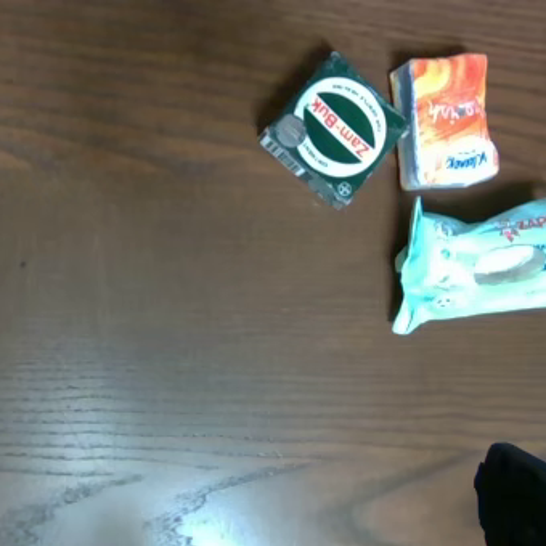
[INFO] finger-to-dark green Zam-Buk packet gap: 24.7 cm
